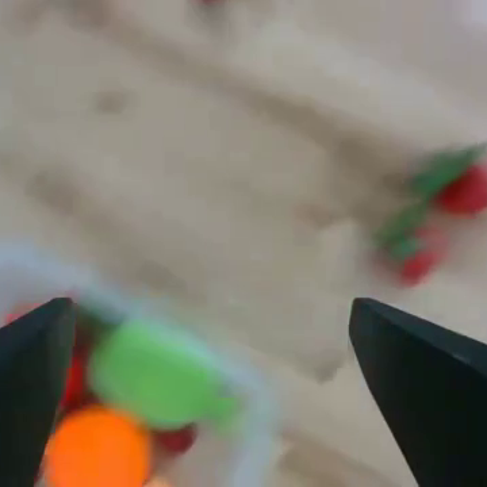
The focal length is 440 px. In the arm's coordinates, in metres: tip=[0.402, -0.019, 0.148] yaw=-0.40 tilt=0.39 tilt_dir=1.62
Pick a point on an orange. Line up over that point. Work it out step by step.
Orange: pixel (96, 455)
Spot straight below the gripper: (247, 270)
Offset right in the image ≈ -0.069 m
Offset up in the image ≈ -0.084 m
Image right, in the arm's axes = (cos(yaw), sin(yaw)) = (cos(-0.40), sin(-0.40)) = (0.921, -0.389)
Image up, in the arm's axes = (-sin(yaw), cos(yaw)) = (0.389, 0.921)
Move = offset right * image right + offset up * image up = -0.069 * (0.921, -0.389) + (-0.084) * (0.389, 0.921) = (-0.096, -0.051) m
Goal = tip + move = (0.402, -0.019) + (-0.096, -0.051) = (0.306, -0.070) m
Length of the move = sqrt((-0.096)^2 + (-0.051)^2) = 0.109 m
Lined up to begin with (within 0.02 m)? 0.109 >= 0.02, so no
